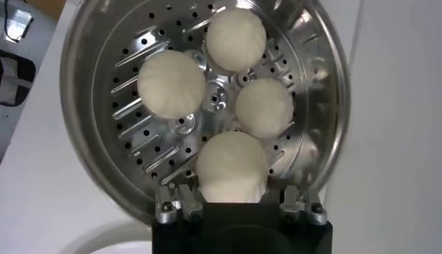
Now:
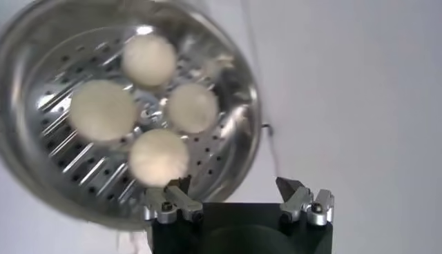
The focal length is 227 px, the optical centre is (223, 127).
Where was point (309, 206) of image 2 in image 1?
on the gripper
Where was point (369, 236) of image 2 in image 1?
out of view
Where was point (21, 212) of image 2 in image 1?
[65, 157]
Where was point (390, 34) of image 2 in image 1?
out of view
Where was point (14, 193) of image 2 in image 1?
[64, 138]
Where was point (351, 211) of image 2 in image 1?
out of view
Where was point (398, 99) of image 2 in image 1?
out of view
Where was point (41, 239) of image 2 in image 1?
[76, 186]
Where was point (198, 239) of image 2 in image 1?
on the gripper
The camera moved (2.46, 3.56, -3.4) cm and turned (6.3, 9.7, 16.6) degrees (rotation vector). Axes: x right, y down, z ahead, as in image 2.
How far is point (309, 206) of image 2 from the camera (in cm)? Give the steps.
Same point in image 1: it moves with the camera, so can't triangulate
Estimated depth ~ 15.8 cm
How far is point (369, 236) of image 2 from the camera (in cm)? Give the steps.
Same point in image 1: out of view, so can't triangulate
Estimated depth ~ 41.9 cm
